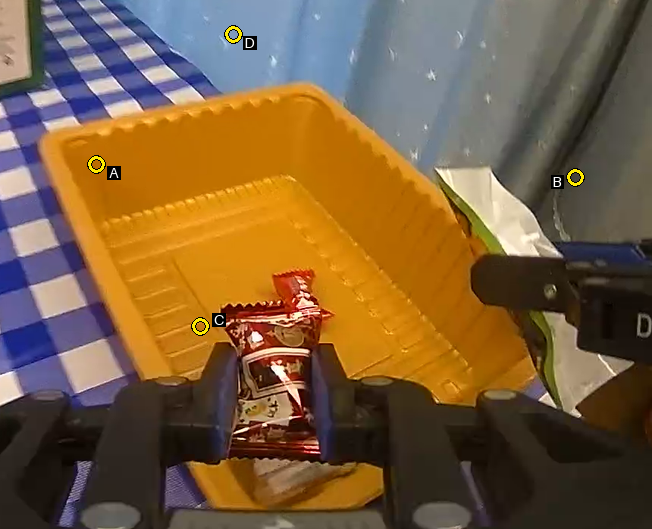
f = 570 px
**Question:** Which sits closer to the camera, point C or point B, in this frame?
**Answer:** point C

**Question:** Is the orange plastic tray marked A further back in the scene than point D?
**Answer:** No

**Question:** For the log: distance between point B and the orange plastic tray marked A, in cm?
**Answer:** 107.6

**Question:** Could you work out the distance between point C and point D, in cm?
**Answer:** 64.8

